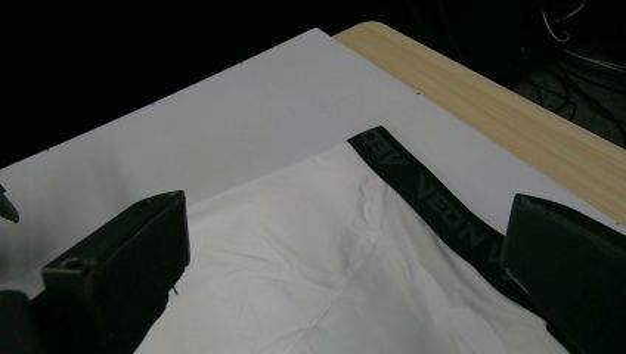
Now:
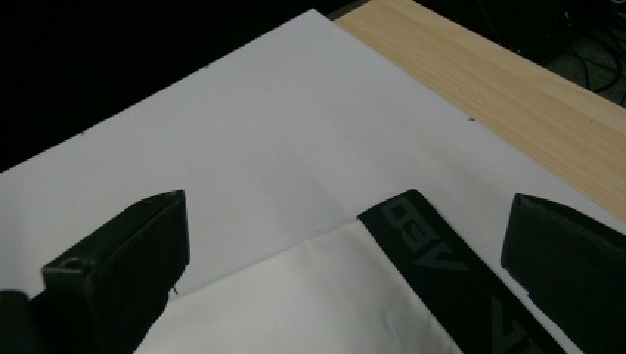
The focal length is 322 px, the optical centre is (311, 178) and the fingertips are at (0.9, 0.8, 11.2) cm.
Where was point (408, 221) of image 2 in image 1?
[376, 142]
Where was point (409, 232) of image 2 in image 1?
[376, 147]
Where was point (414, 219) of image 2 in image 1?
[379, 140]
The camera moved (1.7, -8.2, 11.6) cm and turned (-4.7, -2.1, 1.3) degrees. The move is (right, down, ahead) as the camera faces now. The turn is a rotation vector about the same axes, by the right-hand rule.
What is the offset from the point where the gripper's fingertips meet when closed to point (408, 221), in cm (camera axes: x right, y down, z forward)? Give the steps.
Match in image 1: (376, 142)
Lens distortion: small
Corrected for the turn = (376, 142) rotated by (4.7, 2.1, -1.3) degrees = (388, 113)
Shift in y = 113 − 221 = -108 px
Pixels from centre = 113 − 178 = -65 px
Depth = (focal length × move down − pixels from centre × move ahead) / shift = (322 × (-8.2) − (-65) × 11.6) / (-108) = (-2640.4 − (-754)) / (-108) = -1886.4 / (-108) = 17.5 cm
Right of the camera = (x − centre x) × depth / focal length = (408 − 311) × 17.5 / 322 = 5.3 cm
Down from the camera = (y − centre y) × depth / focal length = (221 − 178) × 17.5 / 322 = 2.3 cm
Offset = (right, down, depth) − fingertips = (5.3, 2.3, 17.5) − (0.9, 0.8, 11.2) = (4.4, 1.5, 6.3) cm
Between the fingers? no
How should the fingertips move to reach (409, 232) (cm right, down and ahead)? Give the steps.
Match in image 1: (376, 147)
Lens distortion: small
Corrected for the turn = (376, 147) rotated by (4.7, 2.1, -1.3) degrees = (388, 118)
Shift in y = 118 − 232 = -114 px
Pixels from centre = 118 − 178 = -60 px
Depth = (focal length × move down − pixels from centre × move ahead) / shift = (322 × (-8.2) − (-60) × 11.6) / (-114) = (-2640.4 − (-696)) / (-114) = -1944.4 / (-114) = 17.1 cm
Right of the camera = (x − centre x) × depth / focal length = (409 − 311) × 17.1 / 322 = 5.2 cm
Down from the camera = (y − centre y) × depth / focal length = (232 − 178) × 17.1 / 322 = 2.9 cm
Offset = (right, down, depth) − fingertips = (5.2, 2.9, 17.1) − (0.9, 0.8, 11.2) = (4.3, 2.1, 5.9) cm
Between the fingers? no
